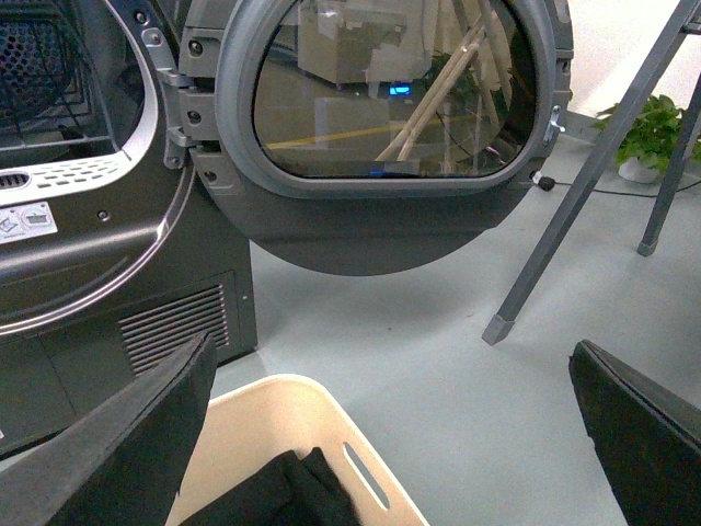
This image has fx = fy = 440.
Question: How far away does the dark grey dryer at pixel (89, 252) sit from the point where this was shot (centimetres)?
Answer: 55.3 cm

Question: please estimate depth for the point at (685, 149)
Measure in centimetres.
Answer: 117.5 cm

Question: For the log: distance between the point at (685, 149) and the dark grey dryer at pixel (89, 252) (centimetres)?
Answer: 142.2 cm

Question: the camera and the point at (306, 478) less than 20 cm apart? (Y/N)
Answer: N

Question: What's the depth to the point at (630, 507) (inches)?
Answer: 3.2 in

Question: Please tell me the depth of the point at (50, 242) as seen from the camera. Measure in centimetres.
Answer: 52.8 cm

